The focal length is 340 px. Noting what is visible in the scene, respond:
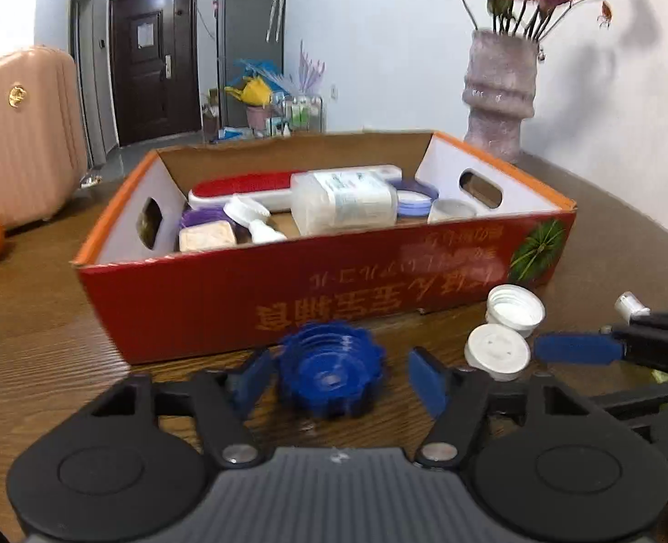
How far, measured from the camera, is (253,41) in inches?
89.07

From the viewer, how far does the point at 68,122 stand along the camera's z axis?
1.033 feet

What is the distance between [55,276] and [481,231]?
345 mm

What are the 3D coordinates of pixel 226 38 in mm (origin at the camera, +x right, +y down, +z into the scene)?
(-870, -1860, 2170)

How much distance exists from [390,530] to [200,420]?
0.163 ft

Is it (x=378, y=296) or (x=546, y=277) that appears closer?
(x=378, y=296)

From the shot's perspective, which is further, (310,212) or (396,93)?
(396,93)

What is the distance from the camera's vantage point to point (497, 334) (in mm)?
184

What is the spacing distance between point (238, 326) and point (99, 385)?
9.5 centimetres

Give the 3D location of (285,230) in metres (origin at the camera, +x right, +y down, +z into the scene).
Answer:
(-0.042, -0.036, 0.295)

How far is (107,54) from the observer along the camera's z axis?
284.3cm

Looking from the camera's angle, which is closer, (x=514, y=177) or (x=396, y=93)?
(x=514, y=177)

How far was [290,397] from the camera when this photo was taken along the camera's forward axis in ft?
0.498

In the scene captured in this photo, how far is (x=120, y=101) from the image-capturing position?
331.8 centimetres

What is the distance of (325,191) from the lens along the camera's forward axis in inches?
10.46

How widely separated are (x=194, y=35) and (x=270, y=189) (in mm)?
4441

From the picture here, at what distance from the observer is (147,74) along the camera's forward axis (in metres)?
3.294

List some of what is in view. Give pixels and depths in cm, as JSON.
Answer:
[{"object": "blue ridged cap", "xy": [331, 373], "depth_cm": 15.5}, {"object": "grey vase", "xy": [498, 97], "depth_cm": 45.3}, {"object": "red cardboard box", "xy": [296, 302], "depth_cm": 17.3}]
